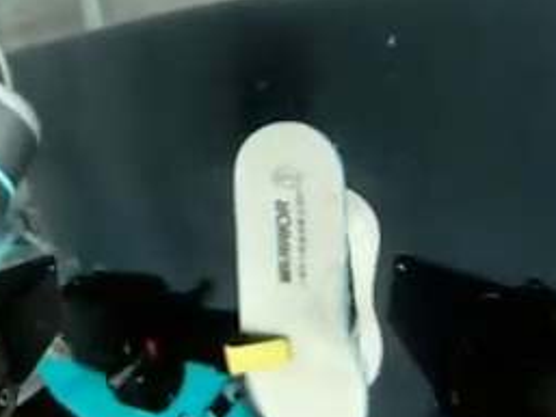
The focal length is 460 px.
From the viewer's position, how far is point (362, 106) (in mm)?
340

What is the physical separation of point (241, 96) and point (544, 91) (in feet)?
0.83

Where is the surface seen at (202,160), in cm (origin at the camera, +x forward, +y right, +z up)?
(46.4, -7.7, 4.8)

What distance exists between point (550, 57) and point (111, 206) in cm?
55.3

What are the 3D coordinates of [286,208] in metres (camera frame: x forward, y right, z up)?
(0.255, 0.005, 0.000)

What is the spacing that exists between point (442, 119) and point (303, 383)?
205 mm

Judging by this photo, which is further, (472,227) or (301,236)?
(472,227)

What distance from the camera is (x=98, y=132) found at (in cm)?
54.6

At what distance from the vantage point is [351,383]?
0.28 m

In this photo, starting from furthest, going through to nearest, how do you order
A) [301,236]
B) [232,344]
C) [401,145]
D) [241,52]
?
[241,52], [401,145], [232,344], [301,236]

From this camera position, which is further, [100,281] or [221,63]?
[221,63]

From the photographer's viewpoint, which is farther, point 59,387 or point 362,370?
point 59,387

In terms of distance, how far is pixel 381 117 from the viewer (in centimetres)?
33.7

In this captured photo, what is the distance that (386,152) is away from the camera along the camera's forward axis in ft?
1.15

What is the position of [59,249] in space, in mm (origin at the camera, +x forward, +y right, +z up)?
(800, -407, -93)

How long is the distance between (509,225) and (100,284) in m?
0.32

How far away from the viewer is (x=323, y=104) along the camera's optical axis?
0.36 metres

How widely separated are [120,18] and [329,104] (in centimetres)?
136.4

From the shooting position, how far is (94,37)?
1.525 ft

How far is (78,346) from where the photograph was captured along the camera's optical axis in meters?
0.31

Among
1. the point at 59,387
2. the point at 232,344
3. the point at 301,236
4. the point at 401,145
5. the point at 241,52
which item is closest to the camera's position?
the point at 301,236

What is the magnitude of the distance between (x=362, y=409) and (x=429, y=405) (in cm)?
24.5

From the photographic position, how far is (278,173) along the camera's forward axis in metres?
0.25
